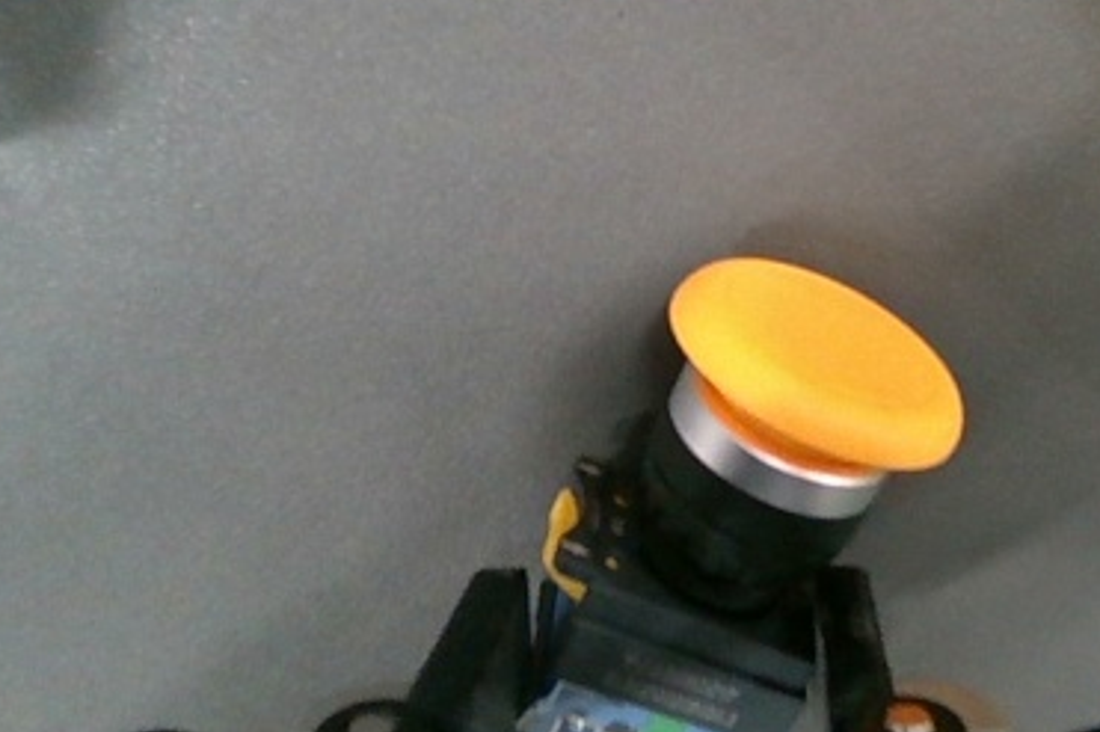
Query: How long is the yellow button at (x=825, y=380) please? Tell me briefly.
Result: End to end, the yellow button at (x=825, y=380) spans about 3.9 centimeters.
Query: Along the viewing direction, how far away is the yellow button at (x=825, y=380)? Tell me briefly.
Result: From the viewpoint of this photo, the yellow button at (x=825, y=380) is 13.7 centimeters away.
